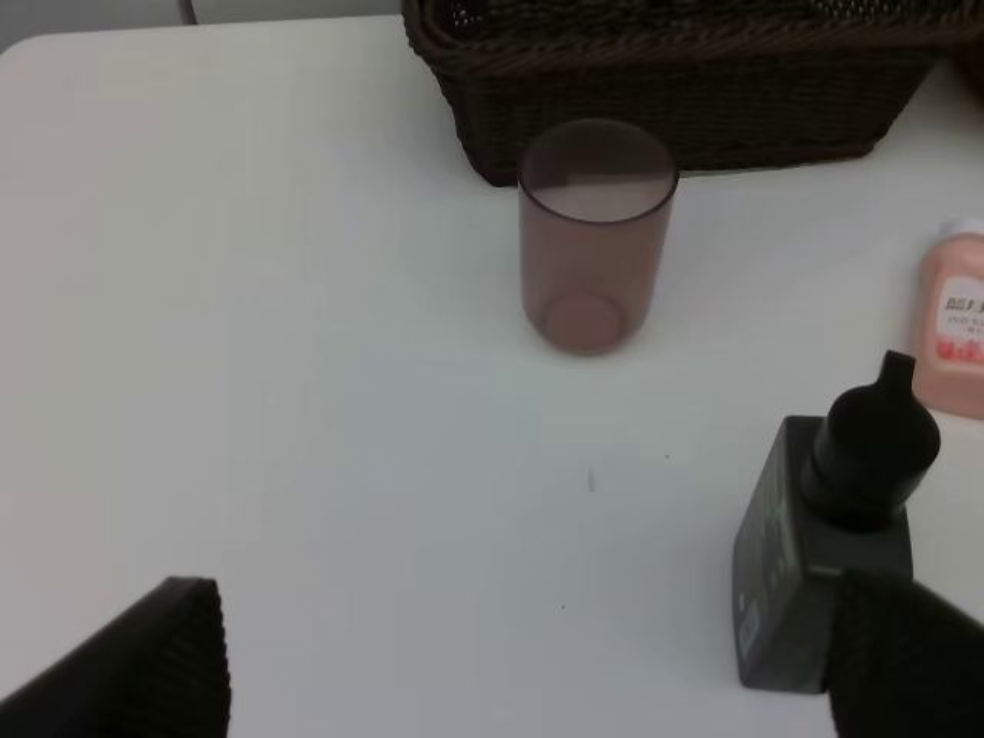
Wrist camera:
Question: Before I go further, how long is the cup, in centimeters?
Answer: around 10.6 cm

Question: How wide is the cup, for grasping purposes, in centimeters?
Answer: around 6.1 cm

